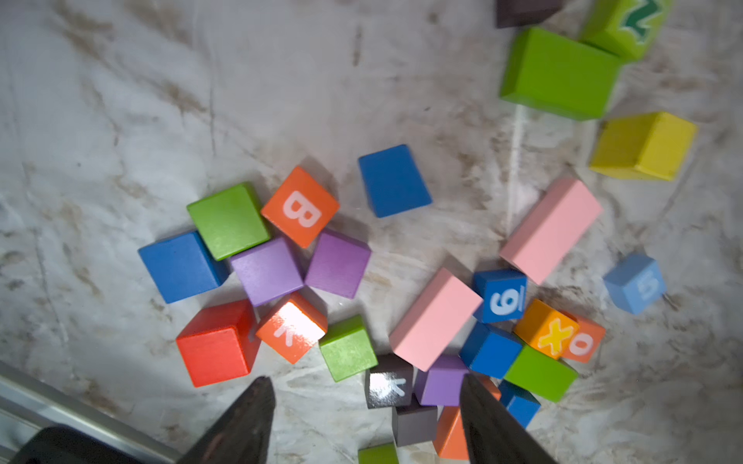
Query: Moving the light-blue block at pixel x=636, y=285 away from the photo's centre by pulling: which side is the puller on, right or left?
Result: right
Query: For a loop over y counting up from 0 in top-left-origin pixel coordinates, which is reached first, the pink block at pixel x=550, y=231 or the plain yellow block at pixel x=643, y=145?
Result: the plain yellow block
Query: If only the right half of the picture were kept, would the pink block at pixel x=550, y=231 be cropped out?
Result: no
